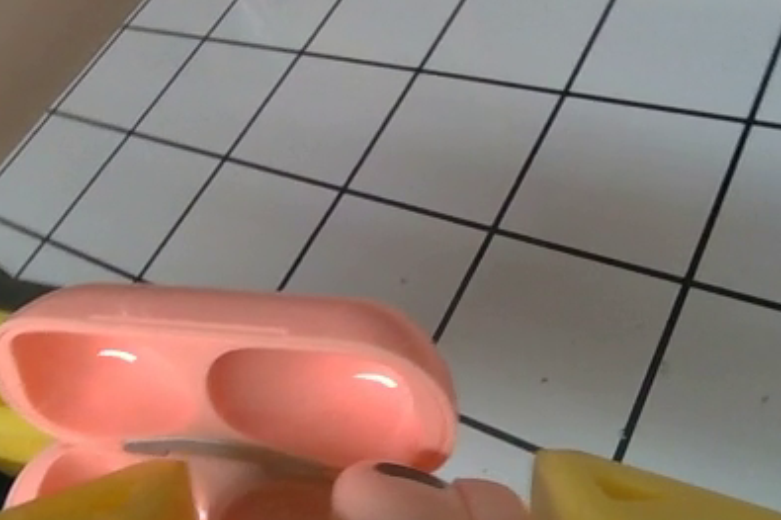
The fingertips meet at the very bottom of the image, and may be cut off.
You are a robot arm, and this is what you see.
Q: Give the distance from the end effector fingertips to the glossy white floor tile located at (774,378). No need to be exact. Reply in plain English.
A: Straight-line range from the fingertips to the glossy white floor tile located at (774,378): 11in.
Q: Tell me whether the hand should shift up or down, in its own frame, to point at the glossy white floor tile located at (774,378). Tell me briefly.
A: Shift down.
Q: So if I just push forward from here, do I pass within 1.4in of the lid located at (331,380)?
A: yes
